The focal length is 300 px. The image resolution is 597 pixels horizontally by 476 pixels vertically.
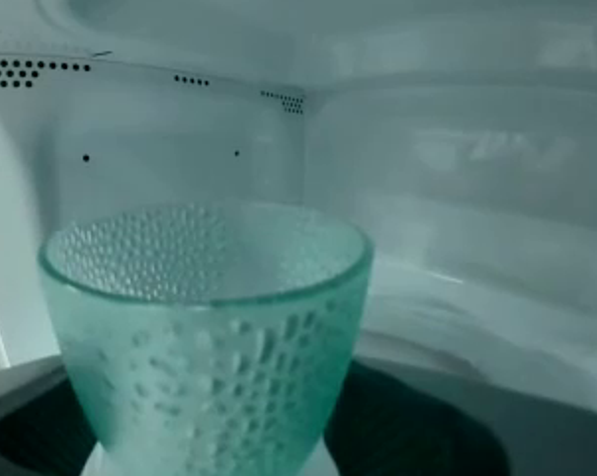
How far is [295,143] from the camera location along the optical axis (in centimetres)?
27.4

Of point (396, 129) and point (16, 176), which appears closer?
point (16, 176)

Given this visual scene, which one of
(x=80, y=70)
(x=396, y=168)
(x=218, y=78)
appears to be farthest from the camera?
(x=396, y=168)

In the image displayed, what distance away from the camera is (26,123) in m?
0.09

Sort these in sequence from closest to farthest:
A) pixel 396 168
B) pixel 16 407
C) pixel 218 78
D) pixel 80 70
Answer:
1. pixel 16 407
2. pixel 80 70
3. pixel 218 78
4. pixel 396 168

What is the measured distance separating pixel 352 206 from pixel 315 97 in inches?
4.14

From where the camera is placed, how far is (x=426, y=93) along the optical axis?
219 millimetres

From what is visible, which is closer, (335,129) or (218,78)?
(218,78)

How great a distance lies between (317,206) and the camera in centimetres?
30.0

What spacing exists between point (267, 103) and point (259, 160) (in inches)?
1.92

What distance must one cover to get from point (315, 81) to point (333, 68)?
0.097ft

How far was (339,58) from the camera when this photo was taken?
0.19m

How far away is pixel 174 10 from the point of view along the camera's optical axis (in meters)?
0.10

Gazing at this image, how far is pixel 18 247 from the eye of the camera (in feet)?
0.34

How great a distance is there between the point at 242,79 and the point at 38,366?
21.3cm

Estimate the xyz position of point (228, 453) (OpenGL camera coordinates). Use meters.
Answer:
(-0.012, -0.047, -0.057)

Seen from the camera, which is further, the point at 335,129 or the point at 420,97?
the point at 335,129

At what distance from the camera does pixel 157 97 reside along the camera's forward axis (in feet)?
0.51

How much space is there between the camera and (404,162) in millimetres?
247

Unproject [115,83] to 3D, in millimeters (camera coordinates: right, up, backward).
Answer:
(-96, 86, -129)

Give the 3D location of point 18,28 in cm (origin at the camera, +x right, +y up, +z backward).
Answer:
(-10.0, 8.0, -6.3)

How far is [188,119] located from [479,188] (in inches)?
8.63

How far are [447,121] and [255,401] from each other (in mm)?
238
